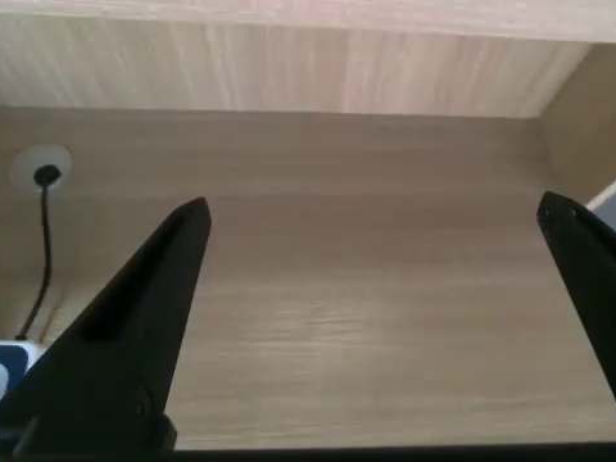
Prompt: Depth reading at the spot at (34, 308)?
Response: 39.1 centimeters.

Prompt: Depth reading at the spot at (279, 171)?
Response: 47.7 centimeters.

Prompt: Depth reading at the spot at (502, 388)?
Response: 38.8 centimeters.

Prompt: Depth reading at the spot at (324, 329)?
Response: 40.3 centimeters.

